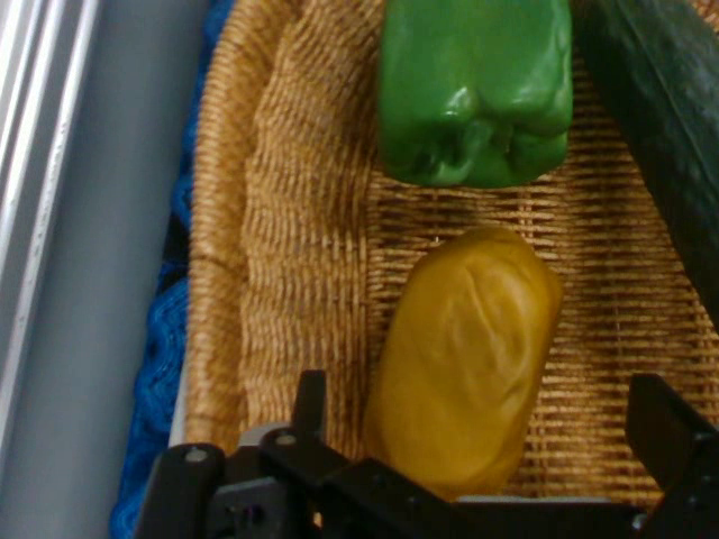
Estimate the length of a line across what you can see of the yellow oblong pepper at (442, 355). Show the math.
Real size ≈ 4.7 cm
Edges: (385, 340), (539, 381)
Size in pixels = √((539 - 385)² + (381 - 340)²) = 159 px
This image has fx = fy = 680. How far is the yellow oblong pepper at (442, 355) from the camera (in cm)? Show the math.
Depth = focal length × real size / size in pixels = 680 × 4.7 / 159 = 20.1 cm
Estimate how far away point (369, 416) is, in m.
0.21
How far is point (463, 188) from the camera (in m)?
0.27
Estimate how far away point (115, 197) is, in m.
0.51
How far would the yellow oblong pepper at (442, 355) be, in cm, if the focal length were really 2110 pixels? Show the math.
Depth = focal length × real size / size in pixels = 2110 × 4.7 / 159 = 62.4 cm
